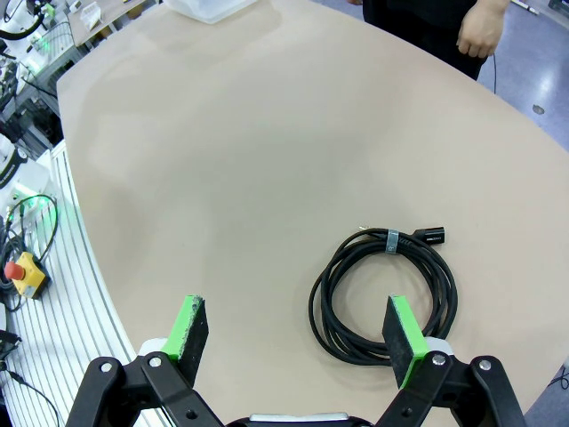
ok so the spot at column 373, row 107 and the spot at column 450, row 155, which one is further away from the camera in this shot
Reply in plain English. The spot at column 373, row 107 is deeper.
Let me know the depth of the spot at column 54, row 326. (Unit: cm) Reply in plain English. About 53.4 centimetres from the camera.
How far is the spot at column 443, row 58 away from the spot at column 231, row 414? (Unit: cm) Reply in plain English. roughly 82.0 centimetres
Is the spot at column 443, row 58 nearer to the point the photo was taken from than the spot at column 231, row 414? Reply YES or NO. NO
